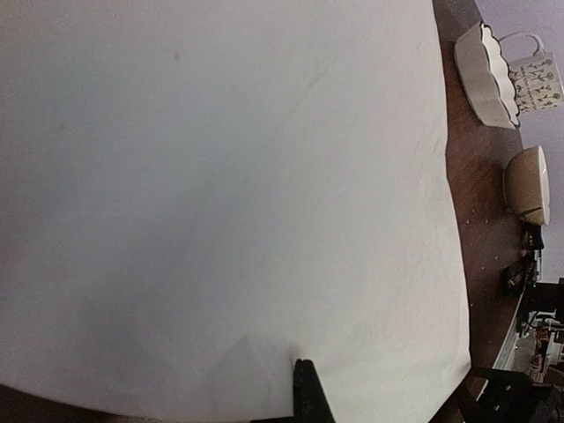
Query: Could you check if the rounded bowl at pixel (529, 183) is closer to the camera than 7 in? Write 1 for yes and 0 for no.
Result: 0
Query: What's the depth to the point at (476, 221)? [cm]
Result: approx. 27 cm
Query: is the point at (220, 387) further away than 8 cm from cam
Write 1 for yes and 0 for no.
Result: 1
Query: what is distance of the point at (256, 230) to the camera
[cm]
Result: approx. 11 cm
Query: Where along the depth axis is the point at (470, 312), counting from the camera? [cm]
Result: approx. 27 cm
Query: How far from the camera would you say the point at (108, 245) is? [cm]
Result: approx. 8 cm
